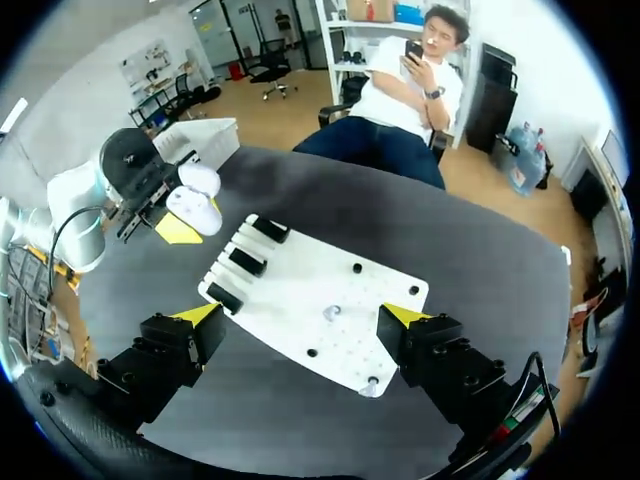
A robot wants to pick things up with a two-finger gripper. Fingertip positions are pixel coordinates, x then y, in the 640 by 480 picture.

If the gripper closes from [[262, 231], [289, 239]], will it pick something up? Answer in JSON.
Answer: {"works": false, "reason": "too_narrow"}

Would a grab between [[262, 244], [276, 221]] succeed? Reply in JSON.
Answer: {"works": true}

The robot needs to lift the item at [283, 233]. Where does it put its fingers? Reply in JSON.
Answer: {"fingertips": [[265, 245], [279, 222]]}

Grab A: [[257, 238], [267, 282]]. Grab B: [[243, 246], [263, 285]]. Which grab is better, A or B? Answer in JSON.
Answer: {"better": "B", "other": "slips"}

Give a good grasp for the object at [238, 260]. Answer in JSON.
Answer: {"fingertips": [[243, 278], [259, 253]]}

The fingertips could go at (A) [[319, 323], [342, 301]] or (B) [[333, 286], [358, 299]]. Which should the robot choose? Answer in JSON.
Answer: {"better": "A", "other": "misses"}

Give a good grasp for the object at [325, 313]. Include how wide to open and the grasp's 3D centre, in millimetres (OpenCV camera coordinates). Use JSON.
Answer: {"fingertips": [[320, 306], [345, 321]], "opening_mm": 36, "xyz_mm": [29, 96, 238]}

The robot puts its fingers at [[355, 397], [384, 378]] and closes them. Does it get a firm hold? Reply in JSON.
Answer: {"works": true}

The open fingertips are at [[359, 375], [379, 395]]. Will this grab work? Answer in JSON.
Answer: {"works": true}

